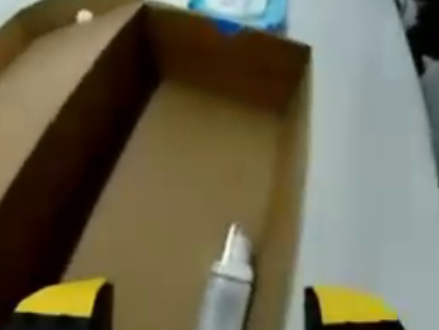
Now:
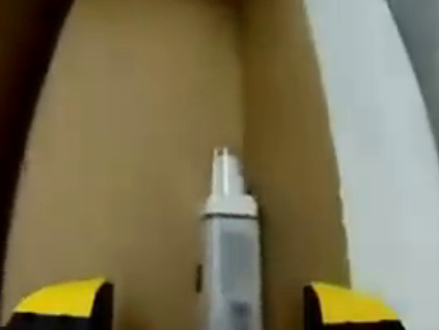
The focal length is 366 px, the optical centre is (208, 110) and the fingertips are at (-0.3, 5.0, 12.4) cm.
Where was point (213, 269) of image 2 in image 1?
[208, 313]
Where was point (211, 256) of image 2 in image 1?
[209, 303]
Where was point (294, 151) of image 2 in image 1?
[280, 234]
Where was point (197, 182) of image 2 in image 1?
[215, 248]
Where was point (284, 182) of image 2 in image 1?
[277, 261]
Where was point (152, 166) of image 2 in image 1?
[185, 232]
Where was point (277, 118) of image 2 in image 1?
[278, 209]
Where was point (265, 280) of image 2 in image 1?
[244, 329]
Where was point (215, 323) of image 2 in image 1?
out of view
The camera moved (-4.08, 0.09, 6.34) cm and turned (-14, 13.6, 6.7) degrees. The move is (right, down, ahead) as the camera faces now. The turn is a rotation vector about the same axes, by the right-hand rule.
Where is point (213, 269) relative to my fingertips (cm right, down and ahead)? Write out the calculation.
In image 1: (208, 313)
Lens distortion: noticeable, but triangulation still works here
Corrected for the turn = (208, 313) rotated by (14, -13.6, -6.7) degrees = (141, 214)
Parallax in x = 141 - 213 = -72 px
Pixels from centre = 141 - 208 = -67 px
Depth = (focal length × move right - pixels from centre × move ahead) / parallax = (366 × (-4.08) - (-67) × 6.34) / (-72) = (-1493.28 - (-424.78)) / (-72) = -1068.5 / (-72) = 14.8 cm
Right of the camera ≈ 0.2 cm
Down from the camera ≈ 6.9 cm
Offset = (right, down, depth) - fingertips = (0.2, 6.9, 14.8) - (-0.3, 5.0, 12.4) = (0.5, 1.9, 2.4) cm
Is that point where the fingertips would close? no
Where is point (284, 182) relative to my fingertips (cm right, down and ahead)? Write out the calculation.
In image 1: (277, 261)
Lens distortion: noticeable, but triangulation still works here
Corrected for the turn = (277, 261) rotated by (14, -13.6, -6.7) degrees = (198, 159)
Parallax in x = 198 - 284 = -86 px
Pixels from centre = 198 - 208 = -10 px
Depth = (focal length × move right - pixels from centre × move ahead) / parallax = (366 × (-4.08) - (-10) × 6.34) / (-86) = (-1493.28 - (-63.4)) / (-86) = -1429.88 / (-86) = 16.6 cm
Right of the camera = (x - centre x) × depth / focal length = (284 - 208) × 16.6 / 366 = 3.4 cm
Down from the camera = (y - centre y) × depth / focal length = (182 - 110) × 16.6 / 366 = 3.3 cm
Offset = (right, down, depth) - fingertips = (3.4, 3.3, 16.6) - (-0.3, 5.0, 12.4) = (3.7, -1.7, 4.2) cm
Is that point where the fingertips would close? no
